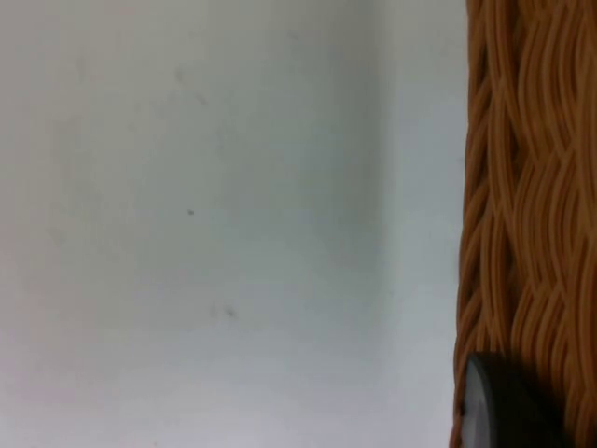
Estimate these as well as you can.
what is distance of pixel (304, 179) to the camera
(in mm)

approximately 331mm

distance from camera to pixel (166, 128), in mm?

approximately 295mm

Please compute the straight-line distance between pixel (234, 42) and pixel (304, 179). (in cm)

approximately 8.4cm

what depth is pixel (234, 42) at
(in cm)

approximately 31.2cm

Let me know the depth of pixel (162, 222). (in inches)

approximately 11.5in

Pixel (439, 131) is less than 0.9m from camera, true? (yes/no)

yes

